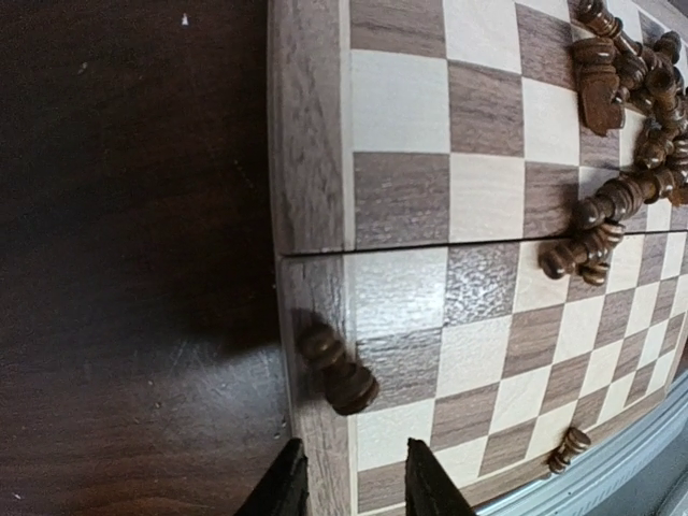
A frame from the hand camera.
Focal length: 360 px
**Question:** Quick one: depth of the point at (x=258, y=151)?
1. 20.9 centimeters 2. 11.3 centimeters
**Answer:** 2.

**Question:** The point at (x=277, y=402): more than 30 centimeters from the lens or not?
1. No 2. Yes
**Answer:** 1.

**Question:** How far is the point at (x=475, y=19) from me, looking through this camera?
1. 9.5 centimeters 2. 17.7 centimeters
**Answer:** 1.

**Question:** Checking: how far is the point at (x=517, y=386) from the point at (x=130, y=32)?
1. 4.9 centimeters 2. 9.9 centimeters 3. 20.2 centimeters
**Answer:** 3.

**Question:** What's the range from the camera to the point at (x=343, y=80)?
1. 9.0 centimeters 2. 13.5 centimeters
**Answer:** 1.

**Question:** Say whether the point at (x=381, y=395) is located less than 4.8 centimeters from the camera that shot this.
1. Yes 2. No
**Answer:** 2.

